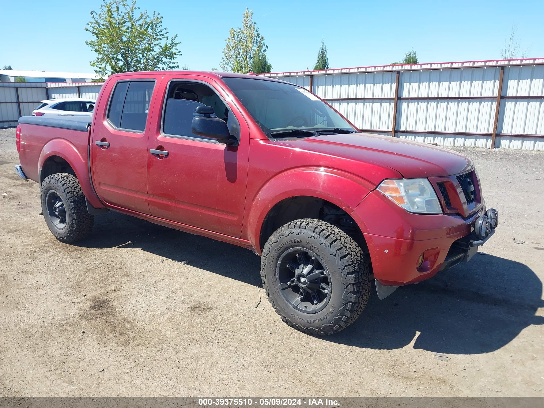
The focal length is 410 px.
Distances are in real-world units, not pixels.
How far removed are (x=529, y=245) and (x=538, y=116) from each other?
11844 millimetres

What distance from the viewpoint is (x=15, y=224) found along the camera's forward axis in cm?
595

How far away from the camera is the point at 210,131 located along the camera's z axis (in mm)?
3314

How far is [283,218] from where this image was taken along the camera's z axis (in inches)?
142

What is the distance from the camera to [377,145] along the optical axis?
340 centimetres

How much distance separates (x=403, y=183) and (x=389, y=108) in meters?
15.5

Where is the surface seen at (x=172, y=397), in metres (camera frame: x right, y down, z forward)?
(-0.59, 1.16, 2.48)

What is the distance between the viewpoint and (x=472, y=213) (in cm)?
319

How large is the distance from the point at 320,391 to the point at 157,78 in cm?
325

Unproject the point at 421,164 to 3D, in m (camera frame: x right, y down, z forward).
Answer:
(1.06, -0.28, 2.95)

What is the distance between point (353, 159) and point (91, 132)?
10.4ft

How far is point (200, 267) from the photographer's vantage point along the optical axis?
448 cm

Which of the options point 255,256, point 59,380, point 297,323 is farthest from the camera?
point 255,256

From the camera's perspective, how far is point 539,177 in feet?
31.1

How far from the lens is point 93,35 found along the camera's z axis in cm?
2738

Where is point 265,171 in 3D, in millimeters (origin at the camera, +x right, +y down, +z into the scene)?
(-54, -255, 3281)

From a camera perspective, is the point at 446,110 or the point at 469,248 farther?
the point at 446,110

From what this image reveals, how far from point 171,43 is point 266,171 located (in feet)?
94.9

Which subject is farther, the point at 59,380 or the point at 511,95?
the point at 511,95

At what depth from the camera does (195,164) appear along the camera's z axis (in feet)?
12.1

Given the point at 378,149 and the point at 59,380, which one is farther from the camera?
the point at 378,149

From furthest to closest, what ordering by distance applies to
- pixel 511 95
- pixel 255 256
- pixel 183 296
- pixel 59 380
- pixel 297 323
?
pixel 511 95 → pixel 255 256 → pixel 183 296 → pixel 297 323 → pixel 59 380

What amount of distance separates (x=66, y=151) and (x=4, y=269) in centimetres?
145
